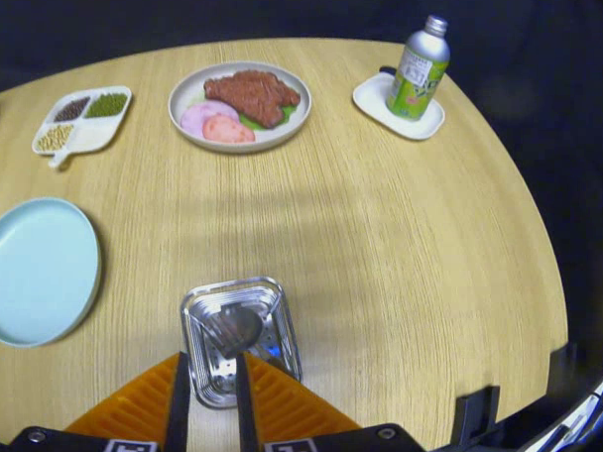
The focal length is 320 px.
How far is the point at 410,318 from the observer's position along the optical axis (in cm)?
33.0

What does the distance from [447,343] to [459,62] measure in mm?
748

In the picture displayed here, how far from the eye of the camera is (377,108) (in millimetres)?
467

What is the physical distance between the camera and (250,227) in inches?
14.10

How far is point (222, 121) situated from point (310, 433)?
414 mm

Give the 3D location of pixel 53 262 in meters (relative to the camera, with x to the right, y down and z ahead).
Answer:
(-0.288, 0.051, 0.299)

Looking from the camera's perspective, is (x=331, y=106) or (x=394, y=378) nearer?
(x=394, y=378)

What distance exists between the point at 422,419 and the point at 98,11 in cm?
95.4

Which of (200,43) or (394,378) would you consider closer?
(394,378)

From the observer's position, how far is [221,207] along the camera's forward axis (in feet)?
1.20

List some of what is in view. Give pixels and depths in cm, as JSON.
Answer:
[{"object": "green bottle", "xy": [422, 68], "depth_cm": 37.5}, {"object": "wooden table", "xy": [384, 255], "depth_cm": 36.0}, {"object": "shiny metal cutlery holder", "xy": [237, 337], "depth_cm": 27.9}, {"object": "light blue plate", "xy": [35, 271], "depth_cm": 29.0}, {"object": "white saucer", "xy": [376, 100], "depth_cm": 47.6}]

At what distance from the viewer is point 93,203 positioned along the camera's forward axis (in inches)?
13.89

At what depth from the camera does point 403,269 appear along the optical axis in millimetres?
355

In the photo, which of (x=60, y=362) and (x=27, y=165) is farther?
(x=27, y=165)

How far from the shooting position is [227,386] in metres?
0.25

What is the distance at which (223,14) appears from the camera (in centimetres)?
53.4

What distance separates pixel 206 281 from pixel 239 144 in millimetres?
192

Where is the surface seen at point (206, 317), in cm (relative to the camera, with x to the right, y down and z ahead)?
(-8.3, 9.7, 27.7)
